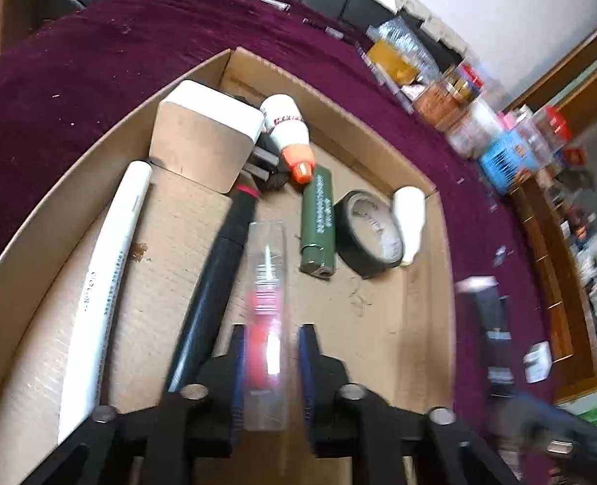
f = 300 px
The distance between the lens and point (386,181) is 0.240 m.
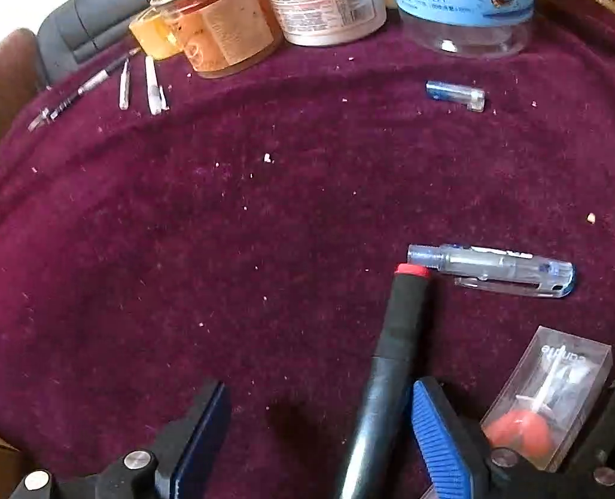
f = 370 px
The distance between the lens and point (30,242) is 0.244 m.
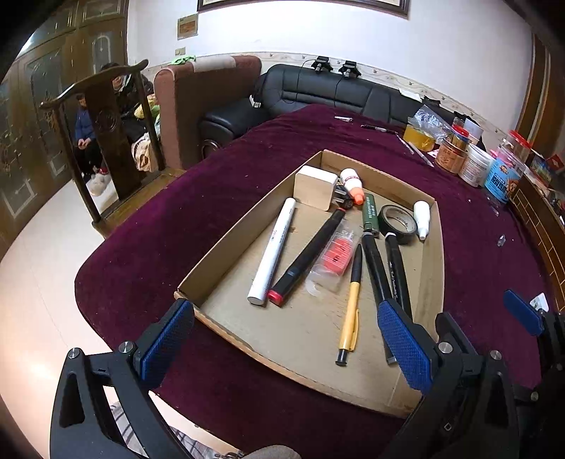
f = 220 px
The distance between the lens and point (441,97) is 1.053 m.
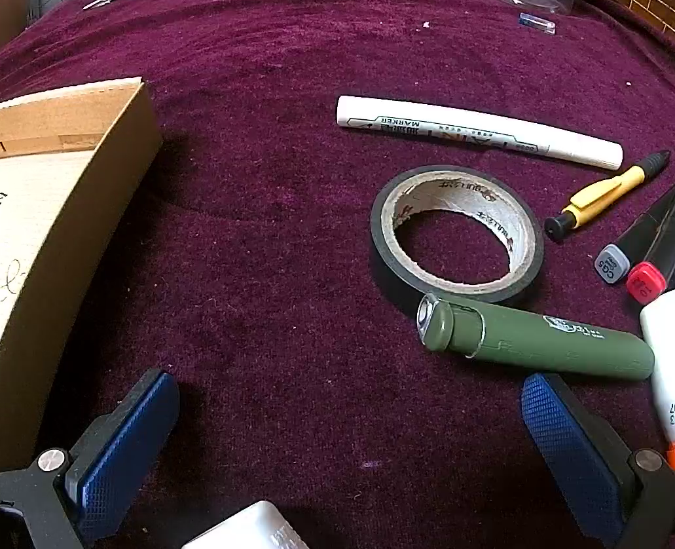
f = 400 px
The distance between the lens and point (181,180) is 0.163 m.
